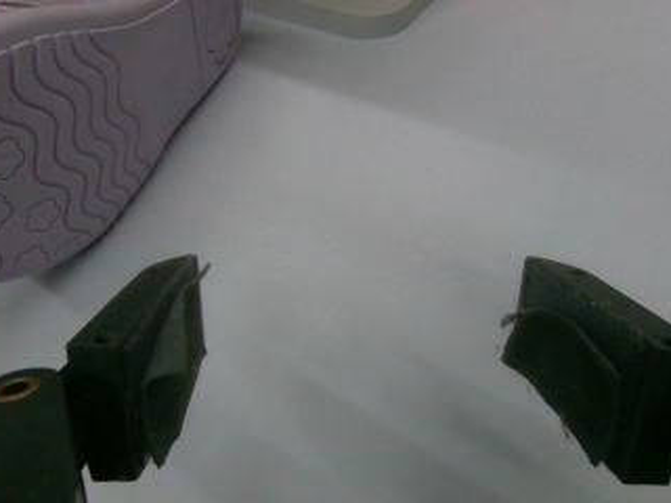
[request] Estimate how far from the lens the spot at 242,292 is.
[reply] About 6.0 inches.
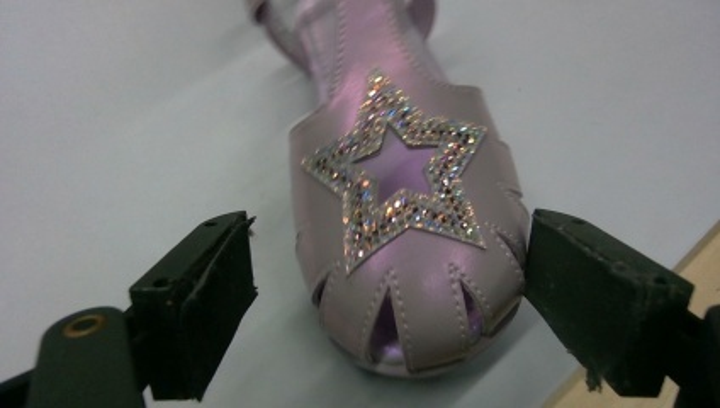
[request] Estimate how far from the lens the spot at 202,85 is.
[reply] About 7.1 inches.
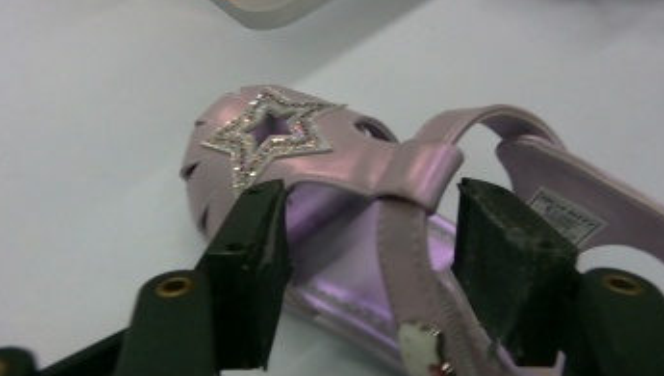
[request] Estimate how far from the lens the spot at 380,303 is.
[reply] About 5.6 inches.
